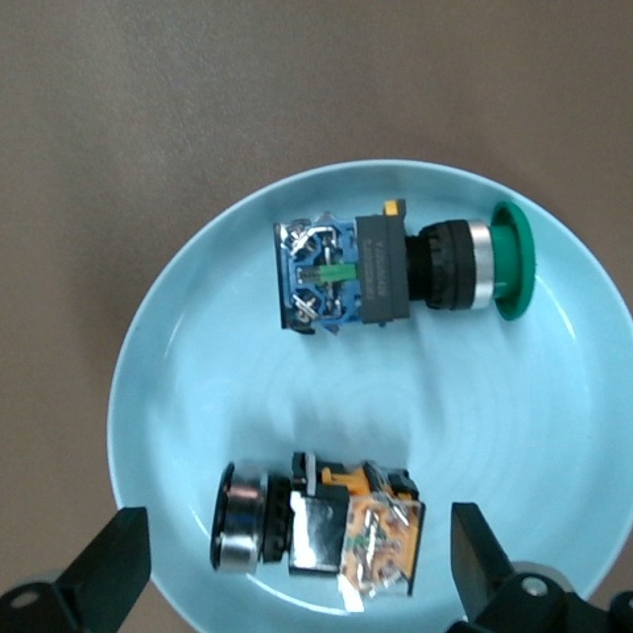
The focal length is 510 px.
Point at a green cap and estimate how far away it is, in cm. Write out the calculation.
Location: (514, 261)
Endpoints: (510, 203), (517, 319)
Size in pixels = sqrt((517 - 510)**2 + (319 - 203)**2) = 116 px
Real size ~ 3.6 cm
Distance from the camera = focal length * real size / size in pixels = 510 * 3.6 / 116 = 15.8 cm
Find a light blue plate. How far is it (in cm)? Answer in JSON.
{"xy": [194, 330], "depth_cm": 17.9}
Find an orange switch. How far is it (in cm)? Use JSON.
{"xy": [322, 533], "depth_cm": 16.4}
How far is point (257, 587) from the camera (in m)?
0.19
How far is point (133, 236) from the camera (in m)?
0.18
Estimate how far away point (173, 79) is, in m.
0.18
